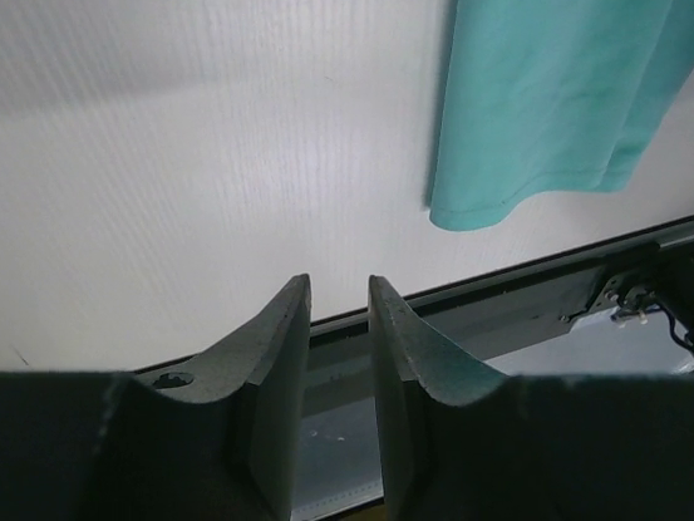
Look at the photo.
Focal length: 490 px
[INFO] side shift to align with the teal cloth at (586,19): 4.9 in right
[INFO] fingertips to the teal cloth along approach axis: 6.2 in
